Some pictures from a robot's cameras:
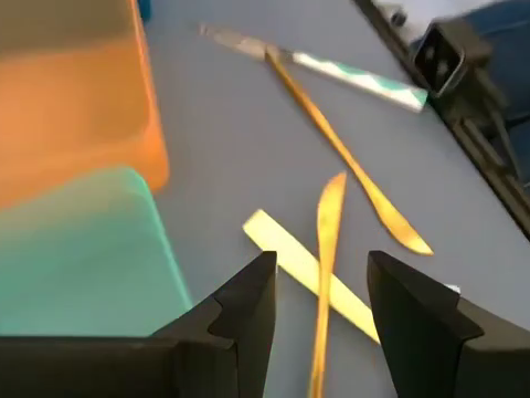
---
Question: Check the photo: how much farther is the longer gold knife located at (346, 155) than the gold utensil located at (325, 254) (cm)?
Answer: 4.1

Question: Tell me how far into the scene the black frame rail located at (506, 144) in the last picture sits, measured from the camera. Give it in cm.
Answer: 25.0

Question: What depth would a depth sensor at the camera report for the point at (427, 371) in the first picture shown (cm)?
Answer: 6.7

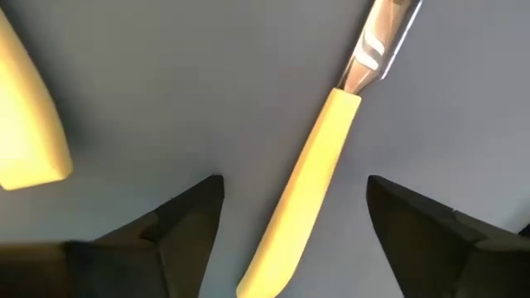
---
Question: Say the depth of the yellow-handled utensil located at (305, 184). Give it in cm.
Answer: 9.6

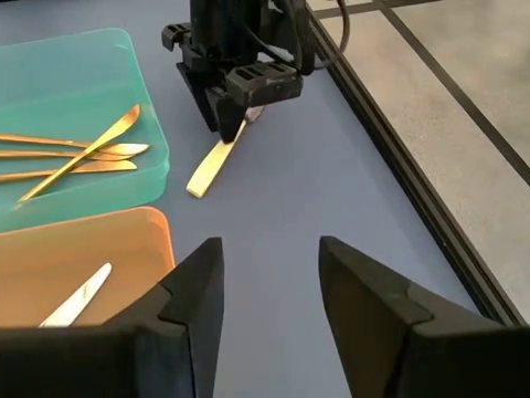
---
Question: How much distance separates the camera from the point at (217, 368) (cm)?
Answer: 29.4

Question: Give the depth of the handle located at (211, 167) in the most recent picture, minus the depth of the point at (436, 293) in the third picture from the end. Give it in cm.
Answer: 30.0

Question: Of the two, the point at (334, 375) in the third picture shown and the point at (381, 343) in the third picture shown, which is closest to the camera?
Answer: point at (381, 343) in the third picture shown

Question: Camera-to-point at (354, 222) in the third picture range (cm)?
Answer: 38.5

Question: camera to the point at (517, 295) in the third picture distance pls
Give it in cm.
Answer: 131.8

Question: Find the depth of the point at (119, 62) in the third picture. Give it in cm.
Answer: 40.0

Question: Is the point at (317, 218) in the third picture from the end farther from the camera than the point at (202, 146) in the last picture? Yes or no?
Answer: No.

